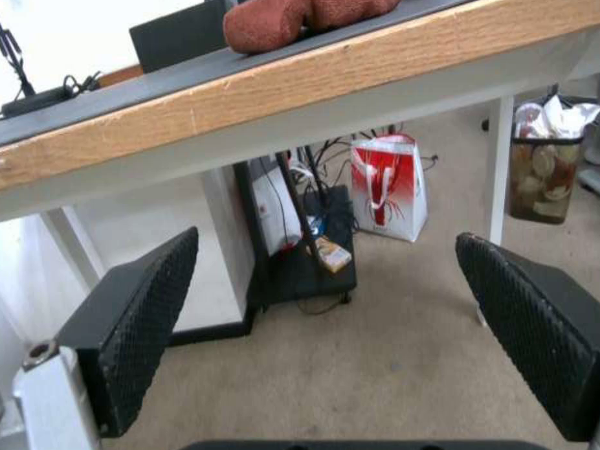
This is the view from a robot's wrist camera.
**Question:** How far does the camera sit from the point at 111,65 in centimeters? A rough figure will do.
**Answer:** The distance between the lens and the point at 111,65 is 86 cm.

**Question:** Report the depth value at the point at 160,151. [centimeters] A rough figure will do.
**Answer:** The camera is separated from the point at 160,151 by 23 cm.

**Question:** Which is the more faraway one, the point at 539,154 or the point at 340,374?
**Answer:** Looking at the point at 539,154 and the point at 340,374, the one further back is the point at 539,154.

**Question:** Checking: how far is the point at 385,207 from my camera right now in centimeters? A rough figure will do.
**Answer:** Judging by eye, the point at 385,207 is 137 cm from the camera.

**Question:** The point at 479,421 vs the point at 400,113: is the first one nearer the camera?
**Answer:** Nope.

